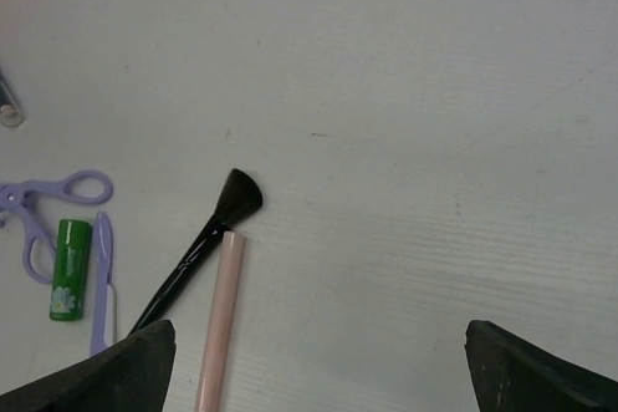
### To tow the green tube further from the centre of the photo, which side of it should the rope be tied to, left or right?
left

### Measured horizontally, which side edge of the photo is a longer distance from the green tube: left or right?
right

